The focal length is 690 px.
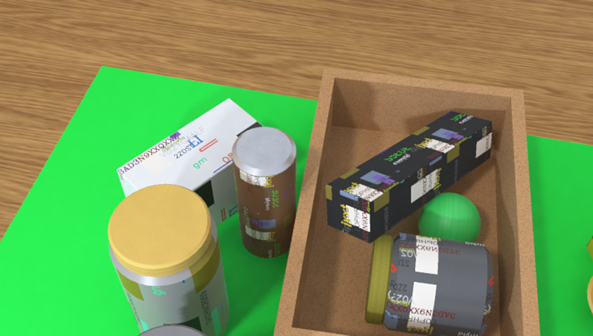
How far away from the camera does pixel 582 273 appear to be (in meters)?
0.642

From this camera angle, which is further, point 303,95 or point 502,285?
point 303,95

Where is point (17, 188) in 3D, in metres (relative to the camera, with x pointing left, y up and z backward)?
(0.677, -0.050, -1.673)

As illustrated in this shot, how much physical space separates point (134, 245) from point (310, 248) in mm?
211

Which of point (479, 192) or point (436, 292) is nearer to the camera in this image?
point (436, 292)

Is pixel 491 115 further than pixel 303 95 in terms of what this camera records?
No

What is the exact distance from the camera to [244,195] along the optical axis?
0.578 m

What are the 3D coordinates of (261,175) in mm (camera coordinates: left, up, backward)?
(28, -6, -547)

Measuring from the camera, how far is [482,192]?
696 mm

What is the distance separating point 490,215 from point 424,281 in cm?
16.7

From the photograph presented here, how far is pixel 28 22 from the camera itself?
2059 mm

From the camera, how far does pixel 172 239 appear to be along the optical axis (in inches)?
19.14

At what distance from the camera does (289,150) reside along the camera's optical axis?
1.832ft

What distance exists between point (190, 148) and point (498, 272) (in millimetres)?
307

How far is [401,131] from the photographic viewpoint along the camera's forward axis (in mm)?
743

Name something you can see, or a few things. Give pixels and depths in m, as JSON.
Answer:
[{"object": "box", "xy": [407, 176], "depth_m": 0.582}, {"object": "jar", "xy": [169, 260], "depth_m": 0.476}, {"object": "ball", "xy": [449, 218], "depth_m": 0.612}]

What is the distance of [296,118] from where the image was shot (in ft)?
2.500

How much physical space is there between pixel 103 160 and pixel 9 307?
0.179 metres
